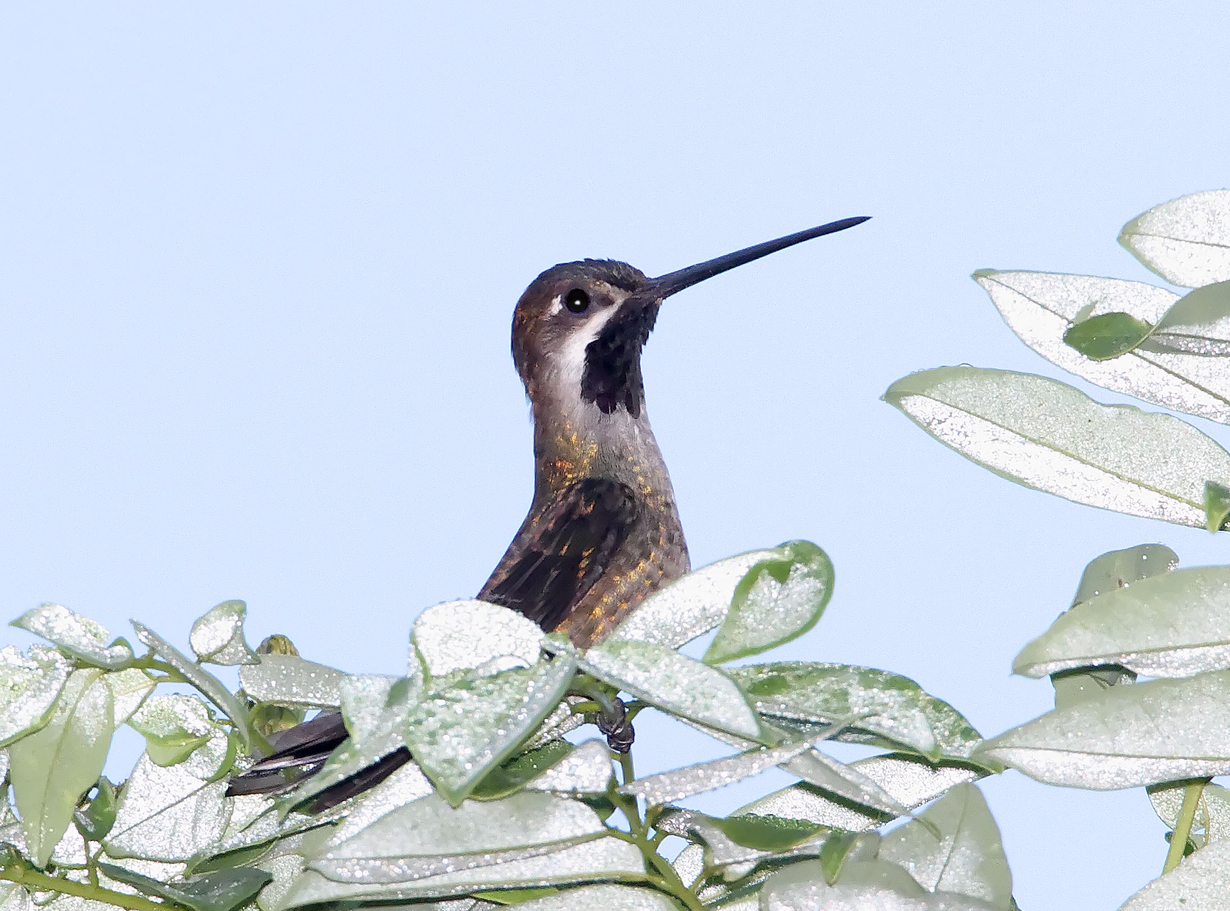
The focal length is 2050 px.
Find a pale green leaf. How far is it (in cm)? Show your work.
Pixel: (486, 878)
Edge pixels: (279, 903), (641, 860)
Apparent size = √((641 − 279)² + (903 − 860)²) = 365 px
Real size ≈ 5.5 cm
Depth = focal length × real size ÷ apparent size = 2050 × 5.5 ÷ 365 = 30.9 cm
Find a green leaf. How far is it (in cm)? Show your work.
Pixel: (457, 836)
Edge pixels: (309, 861), (597, 814)
Apparent size = √((597 − 309)² + (861 − 814)²) = 292 px
Real size ≈ 4.3 cm
Depth = focal length × real size ÷ apparent size = 2050 × 4.3 ÷ 292 = 30.2 cm
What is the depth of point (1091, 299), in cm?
32.9
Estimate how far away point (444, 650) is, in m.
0.299
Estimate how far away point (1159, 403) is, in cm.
33.1
